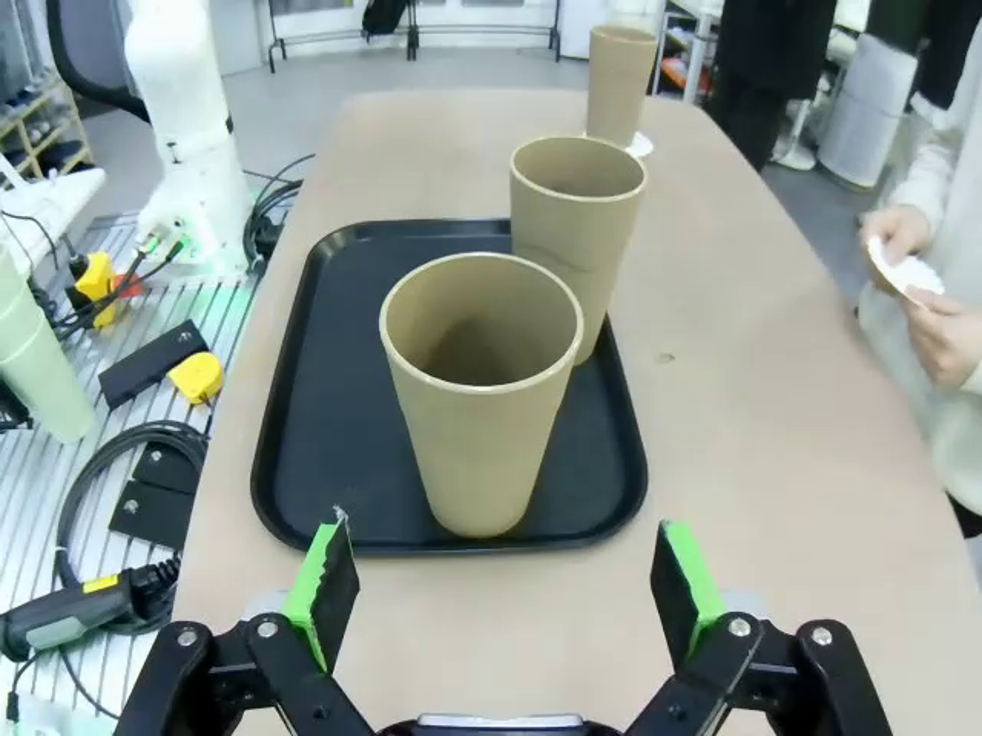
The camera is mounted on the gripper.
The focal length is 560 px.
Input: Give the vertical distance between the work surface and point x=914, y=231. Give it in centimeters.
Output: 11.1cm
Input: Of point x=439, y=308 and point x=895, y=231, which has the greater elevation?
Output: point x=439, y=308
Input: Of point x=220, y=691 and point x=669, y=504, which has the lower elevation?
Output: point x=669, y=504
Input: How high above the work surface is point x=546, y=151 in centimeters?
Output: 15.3cm
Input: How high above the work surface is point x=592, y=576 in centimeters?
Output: 0.0cm
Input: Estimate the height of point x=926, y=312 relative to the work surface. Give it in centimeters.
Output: 8.7cm
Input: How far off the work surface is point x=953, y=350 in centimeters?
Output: 7.8cm
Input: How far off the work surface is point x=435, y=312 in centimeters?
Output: 13.4cm
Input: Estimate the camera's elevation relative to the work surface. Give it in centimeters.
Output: 32.2cm
